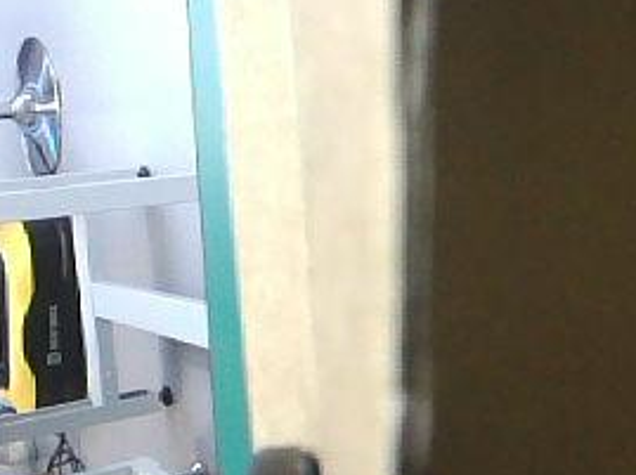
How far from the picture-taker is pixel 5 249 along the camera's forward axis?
140.74 inches

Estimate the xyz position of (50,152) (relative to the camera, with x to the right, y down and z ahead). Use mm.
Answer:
(-796, -255, 3493)

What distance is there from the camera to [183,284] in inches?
119.25

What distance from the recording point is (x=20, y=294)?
3.562m

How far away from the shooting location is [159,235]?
3112mm

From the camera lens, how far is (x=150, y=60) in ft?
9.370

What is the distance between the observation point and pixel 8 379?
365.7cm

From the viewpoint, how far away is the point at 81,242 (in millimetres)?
3570

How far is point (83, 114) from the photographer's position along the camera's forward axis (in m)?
3.333

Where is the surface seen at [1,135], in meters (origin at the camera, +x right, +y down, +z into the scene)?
(-1.057, -0.341, 3.916)

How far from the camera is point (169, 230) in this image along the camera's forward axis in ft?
10.040

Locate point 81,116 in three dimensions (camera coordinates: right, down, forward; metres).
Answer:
(-0.678, -0.347, 3.356)
